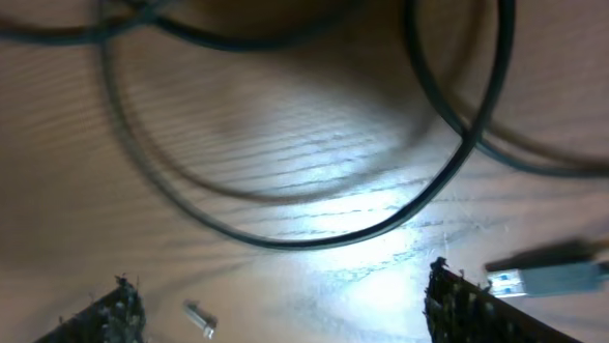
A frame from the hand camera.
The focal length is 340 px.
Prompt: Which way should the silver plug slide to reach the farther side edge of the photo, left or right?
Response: left

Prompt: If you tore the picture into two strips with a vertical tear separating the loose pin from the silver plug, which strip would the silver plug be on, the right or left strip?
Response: right

